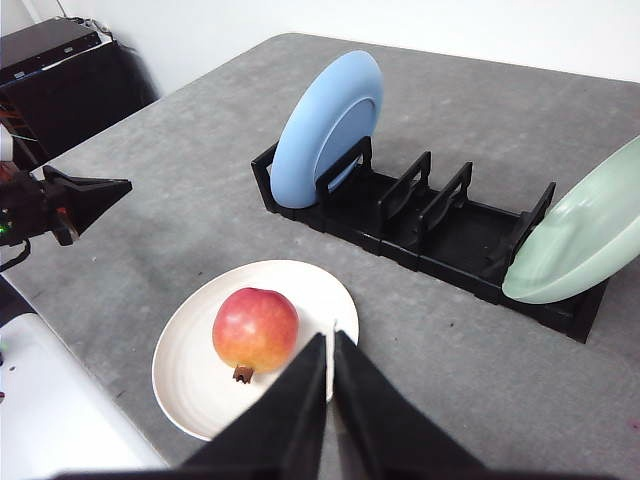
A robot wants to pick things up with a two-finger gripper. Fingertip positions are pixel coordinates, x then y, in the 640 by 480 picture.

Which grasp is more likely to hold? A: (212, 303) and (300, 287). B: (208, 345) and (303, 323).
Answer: B

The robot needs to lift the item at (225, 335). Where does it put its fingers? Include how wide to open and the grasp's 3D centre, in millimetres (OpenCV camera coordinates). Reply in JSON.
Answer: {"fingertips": [[208, 335], [302, 317]], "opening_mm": 90, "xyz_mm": [-68, 82, 423]}

